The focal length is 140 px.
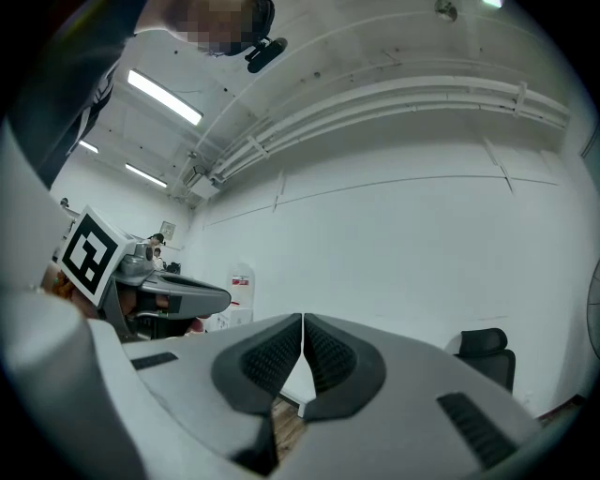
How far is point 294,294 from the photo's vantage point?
1292 millimetres

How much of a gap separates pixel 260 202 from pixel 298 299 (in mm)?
1566

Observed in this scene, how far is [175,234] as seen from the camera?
4.00 meters

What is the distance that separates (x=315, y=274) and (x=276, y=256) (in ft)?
1.79

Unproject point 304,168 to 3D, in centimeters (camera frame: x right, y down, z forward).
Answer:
(2.7, -102.5, 184.1)

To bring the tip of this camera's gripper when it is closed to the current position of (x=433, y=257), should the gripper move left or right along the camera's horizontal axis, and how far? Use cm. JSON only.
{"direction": "right", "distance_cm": 93.1}

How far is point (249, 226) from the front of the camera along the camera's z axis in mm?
2063

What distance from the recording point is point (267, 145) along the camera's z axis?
5.312ft

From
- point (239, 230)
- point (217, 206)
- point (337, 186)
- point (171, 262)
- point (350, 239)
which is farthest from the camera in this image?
point (171, 262)

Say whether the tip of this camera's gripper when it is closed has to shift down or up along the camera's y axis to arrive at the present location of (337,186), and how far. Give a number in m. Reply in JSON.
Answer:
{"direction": "up", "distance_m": 0.648}

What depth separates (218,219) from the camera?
285.5 cm

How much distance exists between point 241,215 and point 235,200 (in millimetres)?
603

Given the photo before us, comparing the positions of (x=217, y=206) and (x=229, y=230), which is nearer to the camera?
(x=229, y=230)

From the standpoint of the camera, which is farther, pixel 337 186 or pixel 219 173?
pixel 219 173

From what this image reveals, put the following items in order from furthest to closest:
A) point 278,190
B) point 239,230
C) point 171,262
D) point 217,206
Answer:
point 171,262
point 217,206
point 239,230
point 278,190

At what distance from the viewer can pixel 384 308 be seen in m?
0.86

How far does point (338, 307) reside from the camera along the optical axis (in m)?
1.04

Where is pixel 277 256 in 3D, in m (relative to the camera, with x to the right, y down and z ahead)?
(-0.284, 0.167, 1.570)

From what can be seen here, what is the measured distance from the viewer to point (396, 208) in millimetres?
1031

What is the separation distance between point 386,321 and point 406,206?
35.30 inches

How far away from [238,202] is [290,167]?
4.075 ft

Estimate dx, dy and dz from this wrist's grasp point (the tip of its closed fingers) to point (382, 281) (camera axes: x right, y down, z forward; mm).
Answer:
(591, 241, 830)

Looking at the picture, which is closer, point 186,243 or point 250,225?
point 250,225

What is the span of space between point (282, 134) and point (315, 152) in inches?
21.77

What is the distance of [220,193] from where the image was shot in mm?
3424

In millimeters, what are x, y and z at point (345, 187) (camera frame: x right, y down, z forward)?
(444, -552, 1367)

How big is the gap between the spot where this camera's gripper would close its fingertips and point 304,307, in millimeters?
1217
